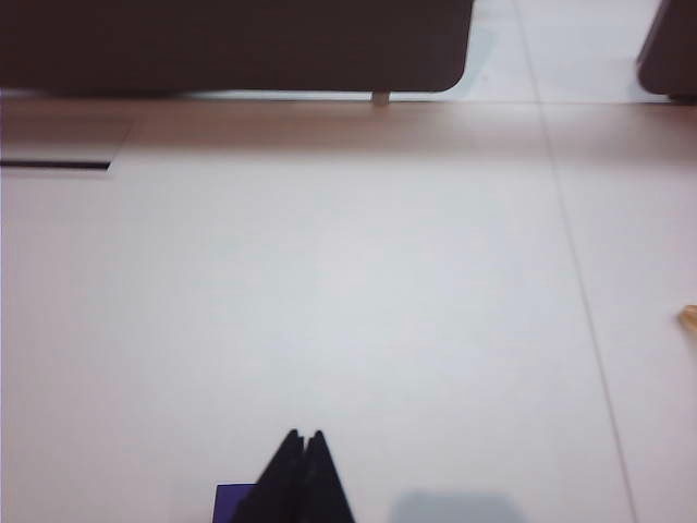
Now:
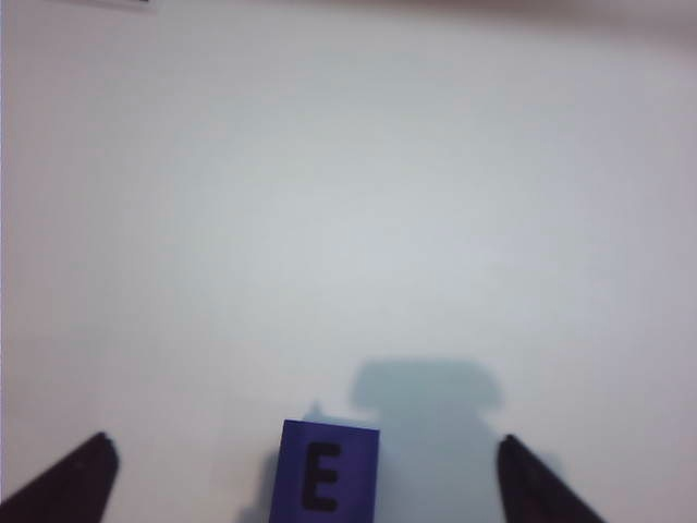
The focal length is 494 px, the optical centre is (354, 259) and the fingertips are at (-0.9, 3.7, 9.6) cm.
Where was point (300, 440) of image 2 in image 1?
[227, 499]
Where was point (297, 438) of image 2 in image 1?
[225, 498]
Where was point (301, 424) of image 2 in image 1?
[228, 486]
